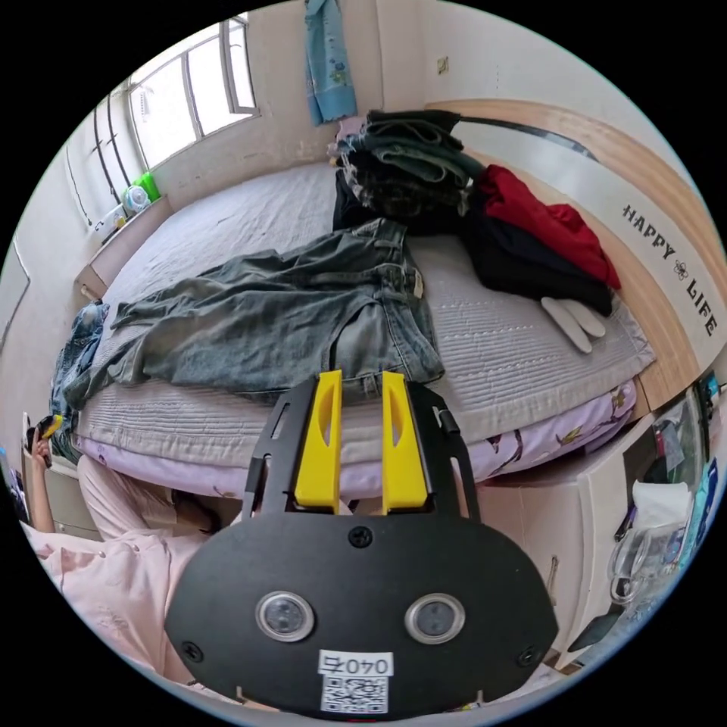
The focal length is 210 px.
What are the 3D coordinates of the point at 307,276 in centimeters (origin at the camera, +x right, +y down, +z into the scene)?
(-10.6, -17.1, 35.2)

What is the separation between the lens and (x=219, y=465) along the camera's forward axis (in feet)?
0.761

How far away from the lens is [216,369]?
0.908 feet

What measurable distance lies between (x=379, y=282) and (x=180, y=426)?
40.1cm

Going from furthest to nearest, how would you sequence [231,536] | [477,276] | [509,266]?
[477,276], [509,266], [231,536]

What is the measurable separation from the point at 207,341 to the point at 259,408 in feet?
0.553

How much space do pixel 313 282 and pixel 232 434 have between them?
0.908 ft

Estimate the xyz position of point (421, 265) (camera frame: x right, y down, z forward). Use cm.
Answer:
(11.6, -22.2, 40.3)

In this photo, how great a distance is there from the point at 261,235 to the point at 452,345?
64.4 centimetres

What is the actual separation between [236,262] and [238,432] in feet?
1.380

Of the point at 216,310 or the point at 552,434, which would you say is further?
the point at 216,310

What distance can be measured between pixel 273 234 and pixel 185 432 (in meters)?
0.586

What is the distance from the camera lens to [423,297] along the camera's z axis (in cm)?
34.7

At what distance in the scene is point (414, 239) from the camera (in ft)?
1.505

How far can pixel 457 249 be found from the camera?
1.432 ft

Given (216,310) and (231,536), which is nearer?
(231,536)

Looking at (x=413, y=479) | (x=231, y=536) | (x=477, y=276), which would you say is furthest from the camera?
(x=477, y=276)

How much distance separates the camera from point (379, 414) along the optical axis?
0.245 metres

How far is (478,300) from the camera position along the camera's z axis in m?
0.348

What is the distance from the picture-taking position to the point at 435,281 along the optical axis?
376 mm

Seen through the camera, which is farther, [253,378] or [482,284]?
[482,284]

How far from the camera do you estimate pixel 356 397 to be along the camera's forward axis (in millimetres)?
252

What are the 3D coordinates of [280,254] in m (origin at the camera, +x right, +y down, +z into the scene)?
(-0.207, -0.282, 0.445)
